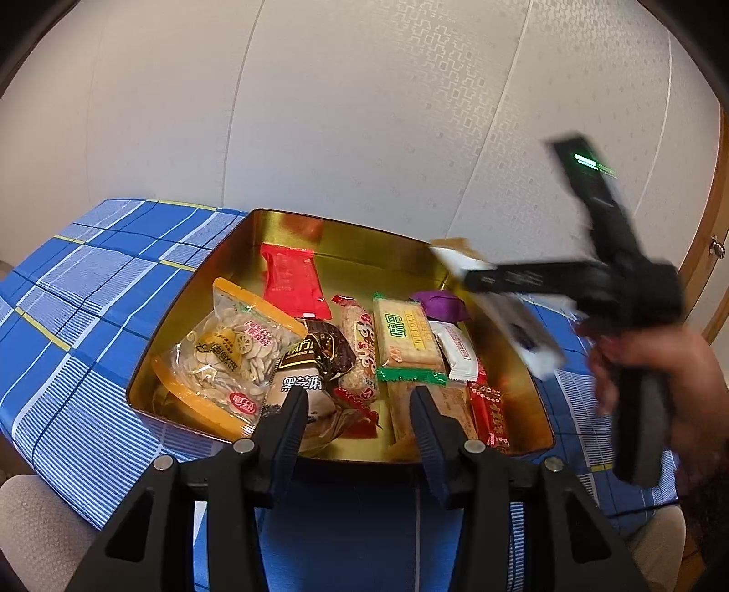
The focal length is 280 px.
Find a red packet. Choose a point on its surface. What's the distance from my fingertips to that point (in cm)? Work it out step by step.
Where the fingertips would meet: at (358, 391), depth ≈ 13.1 cm
Red packet: at (291, 283), depth ≈ 26.0 cm
Forward = object depth - fingertip depth = 26.0 - 13.1 = 12.9 cm
Right of the fingertips ≈ -6.3 cm
Down from the fingertips ≈ -6.8 cm
Total distance = √(forward² + right² + down²) = √(12.9² + (-6.3)² + (-6.8)²) = 15.9 cm
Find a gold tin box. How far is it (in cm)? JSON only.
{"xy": [255, 227], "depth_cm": 31.5}
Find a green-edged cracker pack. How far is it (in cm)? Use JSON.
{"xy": [407, 337], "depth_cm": 23.7}
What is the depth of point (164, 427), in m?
0.109
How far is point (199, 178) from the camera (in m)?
0.388
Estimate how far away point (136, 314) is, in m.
0.202
